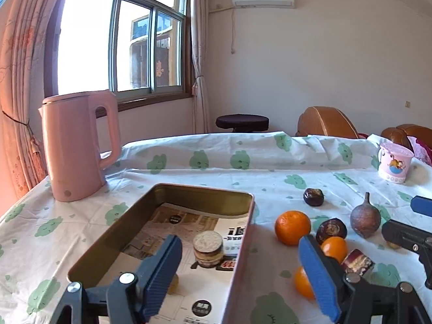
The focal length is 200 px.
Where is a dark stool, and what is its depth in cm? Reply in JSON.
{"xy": [242, 123], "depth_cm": 201.3}
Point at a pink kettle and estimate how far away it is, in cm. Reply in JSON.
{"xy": [77, 145], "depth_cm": 28.8}
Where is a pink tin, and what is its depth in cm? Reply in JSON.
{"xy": [200, 188], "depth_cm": 27.3}
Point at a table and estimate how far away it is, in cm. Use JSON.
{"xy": [213, 165], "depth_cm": 44.1}
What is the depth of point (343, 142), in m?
0.497
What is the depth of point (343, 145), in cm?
48.7
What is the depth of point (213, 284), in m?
0.184
